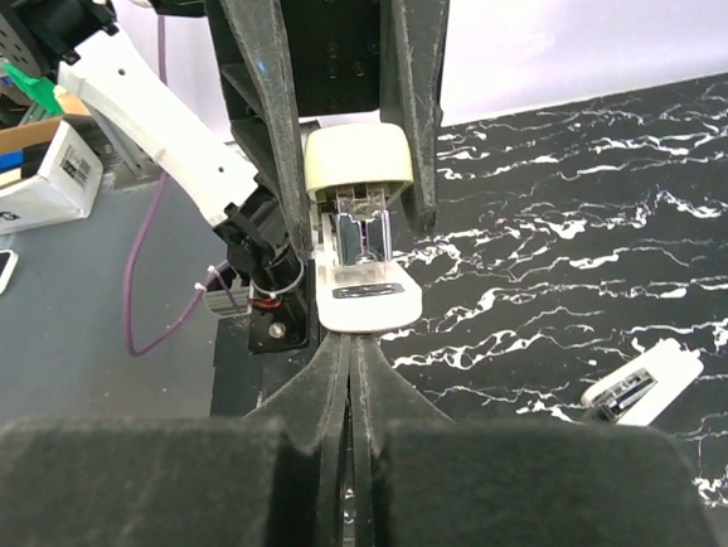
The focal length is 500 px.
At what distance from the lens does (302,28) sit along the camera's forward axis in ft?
0.559

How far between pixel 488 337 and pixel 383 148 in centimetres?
42.8

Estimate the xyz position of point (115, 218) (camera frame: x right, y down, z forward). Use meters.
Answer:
(-0.388, -0.086, 0.760)

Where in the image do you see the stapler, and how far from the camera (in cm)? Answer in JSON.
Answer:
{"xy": [355, 208], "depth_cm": 13.0}

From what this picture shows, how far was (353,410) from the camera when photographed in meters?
0.085

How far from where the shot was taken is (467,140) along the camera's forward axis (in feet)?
2.343

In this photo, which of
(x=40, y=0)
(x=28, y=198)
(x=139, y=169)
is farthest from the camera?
(x=139, y=169)

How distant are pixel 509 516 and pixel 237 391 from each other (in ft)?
1.767

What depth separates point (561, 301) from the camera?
0.530 m

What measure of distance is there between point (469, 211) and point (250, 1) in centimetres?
52.7

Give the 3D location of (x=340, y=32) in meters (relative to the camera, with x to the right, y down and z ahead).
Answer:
(-0.008, -0.085, 0.173)

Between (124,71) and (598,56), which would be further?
(598,56)

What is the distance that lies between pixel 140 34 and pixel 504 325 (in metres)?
0.601

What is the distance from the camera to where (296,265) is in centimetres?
58.3

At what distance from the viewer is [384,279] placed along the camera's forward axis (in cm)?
13.7

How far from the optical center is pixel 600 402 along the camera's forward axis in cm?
45.5

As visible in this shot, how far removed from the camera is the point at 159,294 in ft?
2.119

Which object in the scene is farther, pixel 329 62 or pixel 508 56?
pixel 508 56
